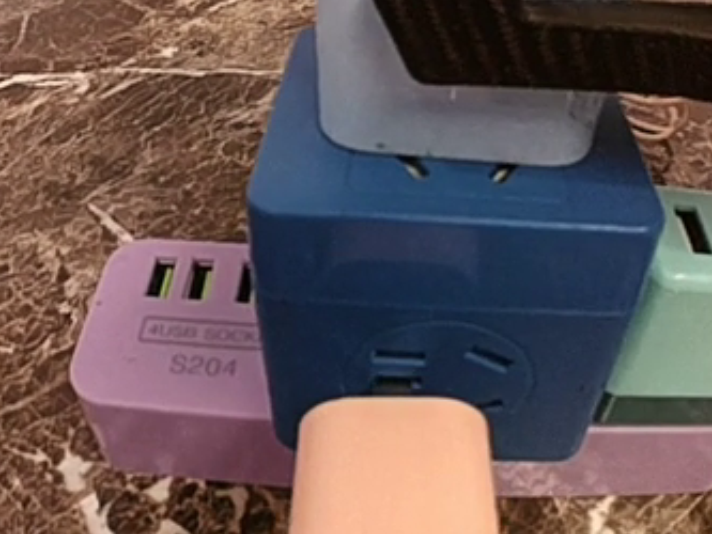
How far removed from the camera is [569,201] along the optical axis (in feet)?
0.320

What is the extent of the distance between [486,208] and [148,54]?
24.3 cm

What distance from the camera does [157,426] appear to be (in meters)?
0.149

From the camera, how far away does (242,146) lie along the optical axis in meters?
0.254

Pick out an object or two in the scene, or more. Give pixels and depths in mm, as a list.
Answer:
- power strip [140,381]: 148 mm
- small framed label [195,327]: 158 mm

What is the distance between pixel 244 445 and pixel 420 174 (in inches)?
3.04

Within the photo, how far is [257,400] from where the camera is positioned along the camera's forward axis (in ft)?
0.478

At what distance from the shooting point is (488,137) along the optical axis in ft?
0.317

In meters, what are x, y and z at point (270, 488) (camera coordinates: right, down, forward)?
(-0.020, 0.051, 0.165)

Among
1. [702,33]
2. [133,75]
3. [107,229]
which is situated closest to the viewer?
[702,33]

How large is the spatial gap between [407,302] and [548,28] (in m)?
0.045

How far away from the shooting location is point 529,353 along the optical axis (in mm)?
112

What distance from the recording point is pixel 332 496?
0.085 meters

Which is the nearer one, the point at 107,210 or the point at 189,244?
the point at 189,244

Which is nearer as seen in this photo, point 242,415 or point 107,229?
point 242,415

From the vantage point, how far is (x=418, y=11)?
0.268 feet

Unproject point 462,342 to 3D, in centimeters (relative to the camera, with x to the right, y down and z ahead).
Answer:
(1.6, 1.2, 11.1)

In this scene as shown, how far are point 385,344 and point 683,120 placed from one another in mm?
224
